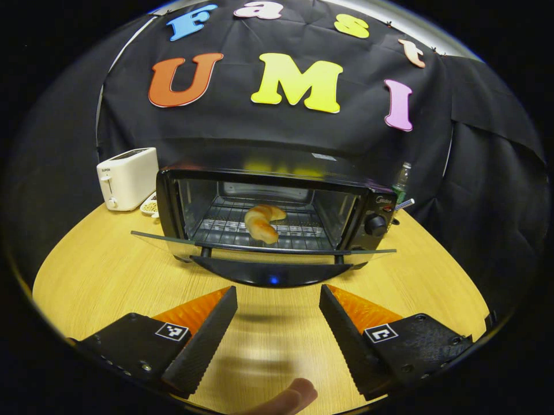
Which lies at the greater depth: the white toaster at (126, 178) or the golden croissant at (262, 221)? white toaster
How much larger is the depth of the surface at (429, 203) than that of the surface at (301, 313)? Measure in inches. 20.6
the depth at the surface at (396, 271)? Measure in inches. 11.9
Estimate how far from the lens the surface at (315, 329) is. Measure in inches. 7.7
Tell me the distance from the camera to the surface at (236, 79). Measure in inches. 20.1
